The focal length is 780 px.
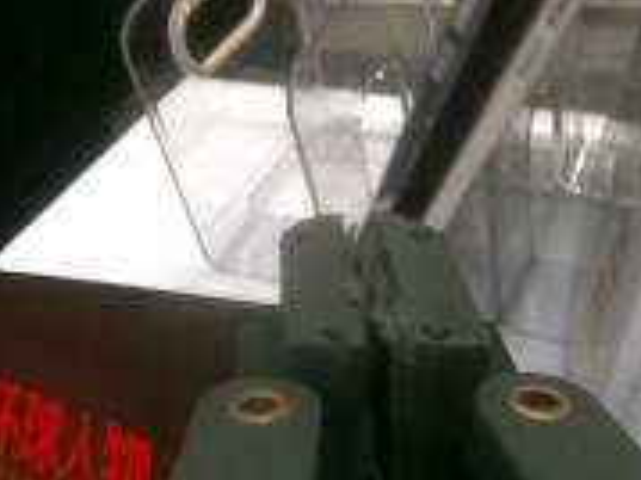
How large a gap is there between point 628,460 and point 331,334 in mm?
31

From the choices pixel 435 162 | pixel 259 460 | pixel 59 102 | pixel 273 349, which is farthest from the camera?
pixel 59 102

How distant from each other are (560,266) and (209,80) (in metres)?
0.192

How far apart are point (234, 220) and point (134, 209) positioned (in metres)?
0.080

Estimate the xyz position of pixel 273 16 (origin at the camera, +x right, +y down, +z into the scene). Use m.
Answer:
(-0.027, -0.126, 0.435)

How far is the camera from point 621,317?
242 mm

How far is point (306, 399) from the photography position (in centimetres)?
7.1

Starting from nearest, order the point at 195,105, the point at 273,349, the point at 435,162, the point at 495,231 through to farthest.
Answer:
1. the point at 273,349
2. the point at 435,162
3. the point at 495,231
4. the point at 195,105

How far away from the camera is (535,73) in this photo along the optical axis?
0.658ft

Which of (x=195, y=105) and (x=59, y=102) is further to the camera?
(x=59, y=102)

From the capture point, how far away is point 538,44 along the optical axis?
194mm

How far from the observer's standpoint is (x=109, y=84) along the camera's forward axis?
160.0cm

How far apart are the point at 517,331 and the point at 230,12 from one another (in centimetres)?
22.3

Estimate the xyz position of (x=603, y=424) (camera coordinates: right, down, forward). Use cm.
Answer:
(2.4, 1.6, 6.9)

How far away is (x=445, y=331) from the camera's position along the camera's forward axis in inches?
3.15

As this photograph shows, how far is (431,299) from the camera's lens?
8.6cm

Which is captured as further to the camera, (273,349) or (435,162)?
(435,162)

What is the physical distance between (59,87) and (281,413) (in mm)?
1540

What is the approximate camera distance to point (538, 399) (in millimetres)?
74

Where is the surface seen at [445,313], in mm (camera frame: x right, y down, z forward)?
(13, 8, 83)

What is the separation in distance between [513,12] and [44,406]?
14.8 cm

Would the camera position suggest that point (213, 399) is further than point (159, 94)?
No

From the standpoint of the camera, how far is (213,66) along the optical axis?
1.255 feet
